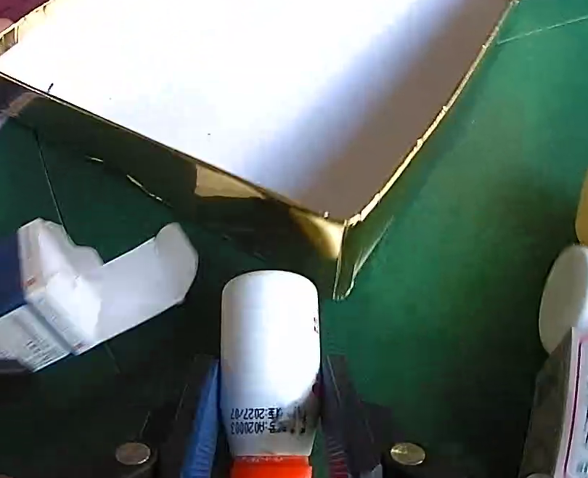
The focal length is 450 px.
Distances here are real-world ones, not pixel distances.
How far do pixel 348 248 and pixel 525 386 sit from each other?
0.08 m

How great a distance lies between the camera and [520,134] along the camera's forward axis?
0.20m

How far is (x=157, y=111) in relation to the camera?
20.3 cm

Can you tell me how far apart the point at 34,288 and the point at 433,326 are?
0.417 feet

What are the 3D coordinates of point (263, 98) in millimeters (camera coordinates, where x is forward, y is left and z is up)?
(206, 14, 67)

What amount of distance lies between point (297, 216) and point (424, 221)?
0.217ft

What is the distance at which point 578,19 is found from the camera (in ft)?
0.98

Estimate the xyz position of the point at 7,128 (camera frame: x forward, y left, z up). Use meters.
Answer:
(0.217, 0.165, 0.067)

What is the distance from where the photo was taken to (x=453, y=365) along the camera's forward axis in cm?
13.6

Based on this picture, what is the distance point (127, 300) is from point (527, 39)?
0.30 m

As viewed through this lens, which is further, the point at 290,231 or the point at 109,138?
the point at 109,138

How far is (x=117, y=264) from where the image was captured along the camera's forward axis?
14.8 cm

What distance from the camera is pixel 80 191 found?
18.2cm

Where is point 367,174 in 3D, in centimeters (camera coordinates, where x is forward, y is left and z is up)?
(17.5, -2.9, 2.5)

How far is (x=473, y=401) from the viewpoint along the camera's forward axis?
12.9 centimetres

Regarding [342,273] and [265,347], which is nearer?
[265,347]

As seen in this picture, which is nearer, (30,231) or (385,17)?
(30,231)

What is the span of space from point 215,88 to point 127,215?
0.265 feet

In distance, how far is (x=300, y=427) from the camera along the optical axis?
0.10 m

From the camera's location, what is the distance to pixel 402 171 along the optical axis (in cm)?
13.6

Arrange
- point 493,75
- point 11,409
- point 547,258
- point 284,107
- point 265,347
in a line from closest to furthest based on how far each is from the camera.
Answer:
1. point 265,347
2. point 11,409
3. point 547,258
4. point 284,107
5. point 493,75

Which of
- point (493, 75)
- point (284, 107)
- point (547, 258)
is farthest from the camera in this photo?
point (493, 75)

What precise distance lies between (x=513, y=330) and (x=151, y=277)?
12.7 centimetres
